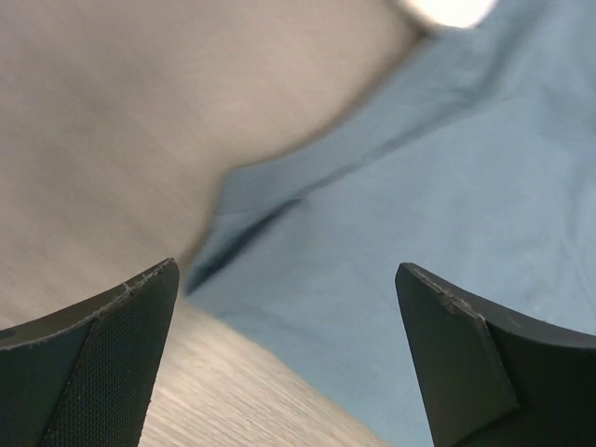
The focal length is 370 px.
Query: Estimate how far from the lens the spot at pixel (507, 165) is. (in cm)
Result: Its depth is about 29.7 centimetres.
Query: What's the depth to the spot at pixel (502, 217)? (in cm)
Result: The spot at pixel (502, 217) sits about 30.0 centimetres away.
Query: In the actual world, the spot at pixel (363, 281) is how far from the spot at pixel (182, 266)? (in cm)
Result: That's roughly 12.2 centimetres.
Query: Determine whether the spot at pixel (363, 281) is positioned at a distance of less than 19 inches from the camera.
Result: yes
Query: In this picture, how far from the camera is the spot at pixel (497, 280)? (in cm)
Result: About 30.5 centimetres.
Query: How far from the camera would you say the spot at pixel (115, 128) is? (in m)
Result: Its depth is about 0.184 metres.
